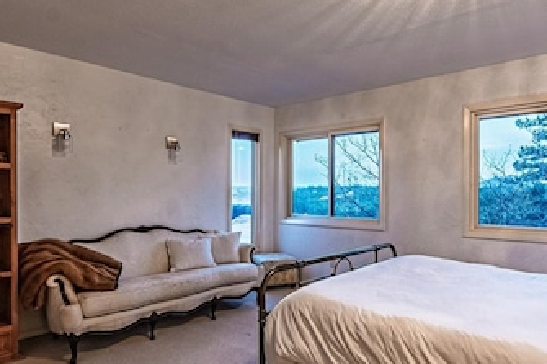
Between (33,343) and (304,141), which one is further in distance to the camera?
(304,141)

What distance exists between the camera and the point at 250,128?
216 inches

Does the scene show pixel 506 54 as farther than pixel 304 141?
No

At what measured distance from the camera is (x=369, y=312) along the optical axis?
1.85m

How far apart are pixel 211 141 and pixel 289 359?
3434 millimetres

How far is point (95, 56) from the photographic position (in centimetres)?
382

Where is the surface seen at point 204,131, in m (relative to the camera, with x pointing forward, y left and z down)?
(5.00, 0.81, -0.63)

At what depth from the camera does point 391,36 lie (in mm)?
3028

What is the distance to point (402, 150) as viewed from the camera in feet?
14.0

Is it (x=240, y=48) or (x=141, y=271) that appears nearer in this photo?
(x=240, y=48)

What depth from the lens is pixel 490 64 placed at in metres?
3.57

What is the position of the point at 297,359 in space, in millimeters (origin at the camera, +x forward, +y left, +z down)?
(2034, -142, 932)

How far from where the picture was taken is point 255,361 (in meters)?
3.02

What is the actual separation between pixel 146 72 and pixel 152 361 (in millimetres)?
2809

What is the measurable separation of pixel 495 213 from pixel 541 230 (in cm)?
43

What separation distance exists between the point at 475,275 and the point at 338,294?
1201mm

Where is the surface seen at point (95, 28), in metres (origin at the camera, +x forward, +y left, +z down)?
(3.15, 1.32, -1.16)

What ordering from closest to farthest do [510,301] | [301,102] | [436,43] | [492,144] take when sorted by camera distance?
[510,301] < [436,43] < [492,144] < [301,102]

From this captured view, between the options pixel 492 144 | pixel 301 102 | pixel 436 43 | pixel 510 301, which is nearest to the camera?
pixel 510 301

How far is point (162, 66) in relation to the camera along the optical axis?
13.2 ft

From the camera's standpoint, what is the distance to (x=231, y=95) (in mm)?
5117

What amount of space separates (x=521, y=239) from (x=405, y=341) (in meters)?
2.43

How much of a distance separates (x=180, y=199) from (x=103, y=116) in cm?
123
